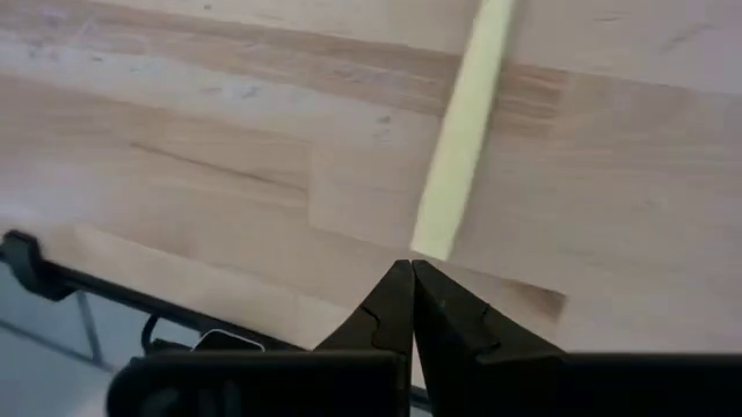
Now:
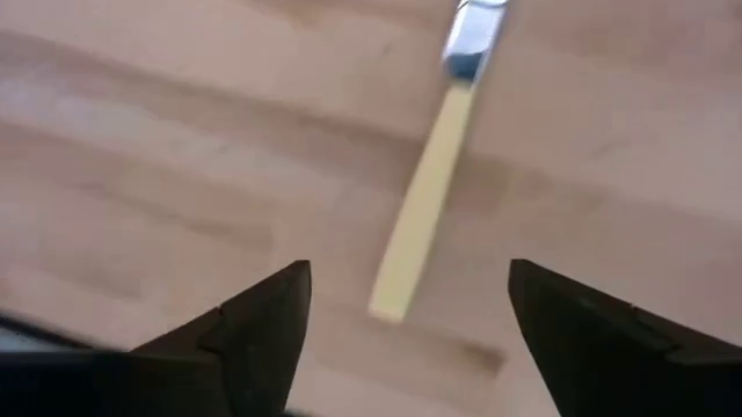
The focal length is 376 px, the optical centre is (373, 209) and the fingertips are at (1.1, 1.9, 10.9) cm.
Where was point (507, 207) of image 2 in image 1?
[564, 128]
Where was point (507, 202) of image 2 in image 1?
[563, 121]
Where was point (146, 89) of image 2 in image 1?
[175, 36]
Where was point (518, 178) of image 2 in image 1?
[575, 91]
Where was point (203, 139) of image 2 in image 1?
[232, 81]
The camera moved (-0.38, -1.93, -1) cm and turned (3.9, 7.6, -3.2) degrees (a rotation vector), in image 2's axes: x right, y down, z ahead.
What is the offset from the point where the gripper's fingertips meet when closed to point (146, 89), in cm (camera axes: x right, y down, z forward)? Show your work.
Match in image 1: (175, 36)
Lens distortion: small
With the camera's turn undone = (175, 36) rotated by (-3.9, -7.6, 3.2) degrees = (124, 41)
Shift in y = 41 − 89 = -48 px
Pixels from centre = 41 − 209 = -168 px
Depth = (focal length × move down − pixels from centre × move ahead) ÷ shift = (376 × (-1.93) − (-168) × (-1)) ÷ (-48) = (-725.68 − 168) ÷ (-48) = -893.68 ÷ (-48) = 18.6 cm
Right of the camera = (x − centre x) × depth ÷ focal length = (146 − 373) × 18.6 ÷ 376 = -11.2 cm
Down from the camera = (y − centre y) × depth ÷ focal length = (89 − 209) × 18.6 ÷ 376 = -5.9 cm
Offset = (right, down, depth) − fingertips = (-11.2, -5.9, 18.6) − (1.1, 1.9, 10.9) = (-12.3, -7.8, 7.7) cm
Is that point where the fingertips would close? no
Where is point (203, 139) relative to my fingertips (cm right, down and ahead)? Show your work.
Match in image 1: (232, 81)
Lens distortion: small
With the camera's turn undone = (232, 81) rotated by (-3.9, -7.6, 3.2) degrees = (183, 93)
Shift in y = 93 − 139 = -46 px
Pixels from centre = 93 − 209 = -116 px
Depth = (focal length × move down − pixels from centre × move ahead) ÷ shift = (376 × (-1.93) − (-116) × (-1)) ÷ (-46) = (-725.68 − 116) ÷ (-46) = -841.68 ÷ (-46) = 18.3 cm
Right of the camera = (x − centre x) × depth ÷ focal length = (203 − 373) × 18.3 ÷ 376 = -8.3 cm
Down from the camera = (y − centre y) × depth ÷ focal length = (139 − 209) × 18.3 ÷ 376 = -3.4 cm
Offset = (right, down, depth) − fingertips = (-8.3, -3.4, 18.3) − (1.1, 1.9, 10.9) = (-9.4, -5.3, 7.4) cm
Is that point where the fingertips would close? no
